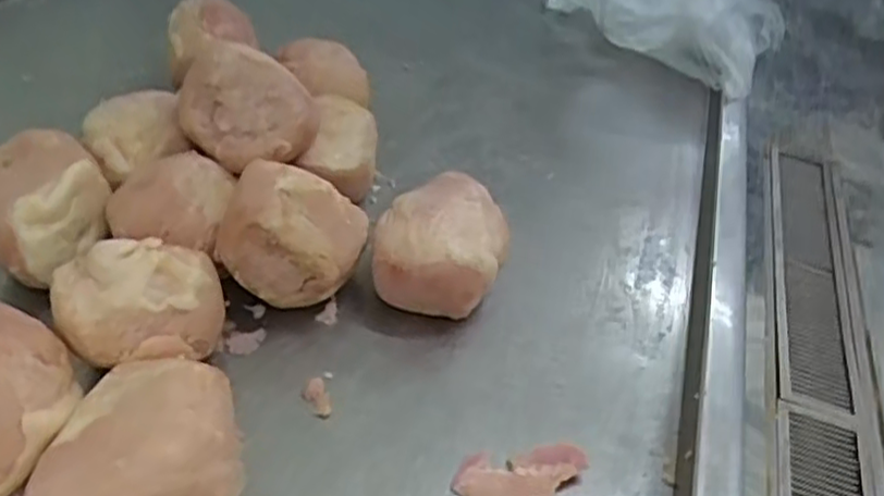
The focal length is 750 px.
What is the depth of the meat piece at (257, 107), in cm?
74.5
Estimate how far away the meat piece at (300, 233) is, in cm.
70.1
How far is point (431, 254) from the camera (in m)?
0.71
